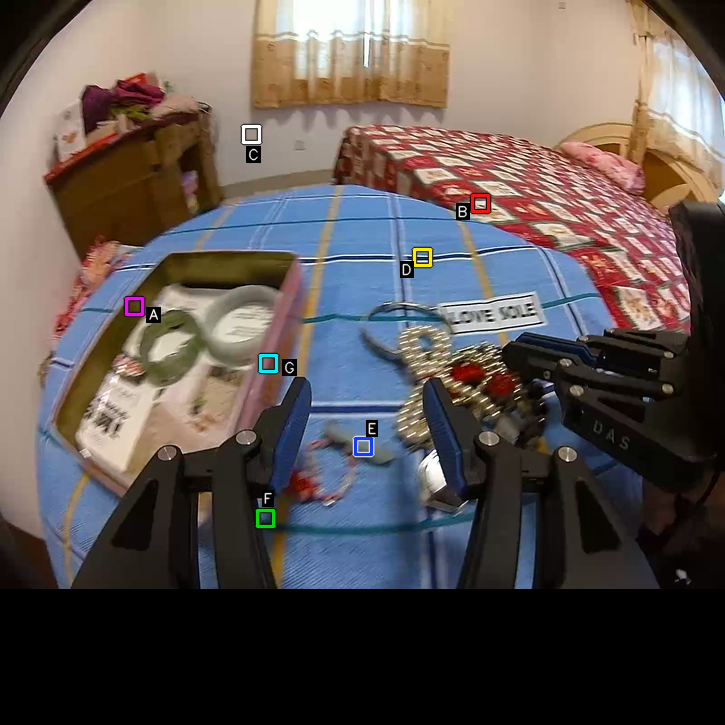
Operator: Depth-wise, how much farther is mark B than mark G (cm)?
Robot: ~28.5 cm
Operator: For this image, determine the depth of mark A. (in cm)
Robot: ~18.0 cm
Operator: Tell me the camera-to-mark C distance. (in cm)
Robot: ~164.8 cm
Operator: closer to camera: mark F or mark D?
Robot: Mark F
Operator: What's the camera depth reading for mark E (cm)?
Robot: ~14.5 cm
